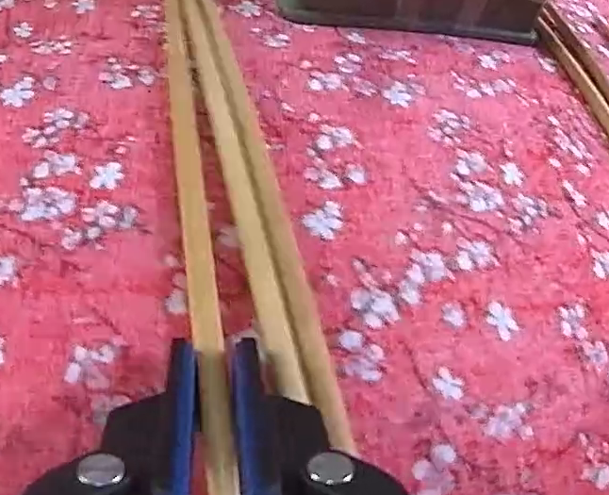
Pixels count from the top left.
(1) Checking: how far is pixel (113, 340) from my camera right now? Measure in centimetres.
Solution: Its depth is about 12.9 centimetres.
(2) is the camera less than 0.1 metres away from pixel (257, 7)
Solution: nope
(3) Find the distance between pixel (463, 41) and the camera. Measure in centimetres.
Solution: 24.7 centimetres from the camera.
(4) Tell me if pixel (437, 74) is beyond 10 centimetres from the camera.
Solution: yep
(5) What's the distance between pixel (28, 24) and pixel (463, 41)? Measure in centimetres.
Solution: The distance is about 18.8 centimetres.
